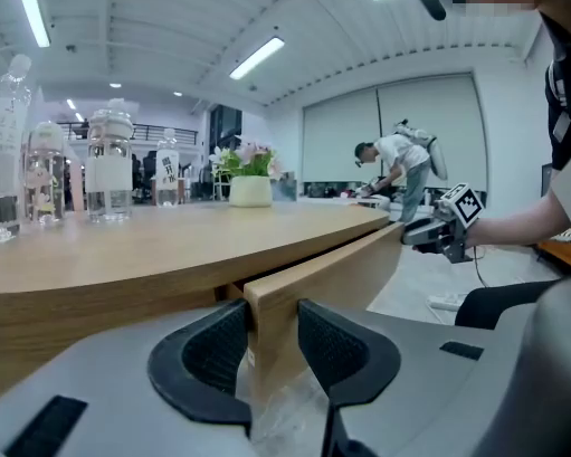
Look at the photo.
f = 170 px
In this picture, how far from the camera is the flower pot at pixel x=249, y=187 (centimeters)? 37.5 cm
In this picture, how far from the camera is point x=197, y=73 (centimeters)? 223.1 cm
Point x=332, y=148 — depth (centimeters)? 327.7 cm
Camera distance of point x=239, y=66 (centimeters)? 190.6 cm
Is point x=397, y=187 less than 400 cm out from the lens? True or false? true
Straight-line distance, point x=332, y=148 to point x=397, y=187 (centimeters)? 152.0 cm
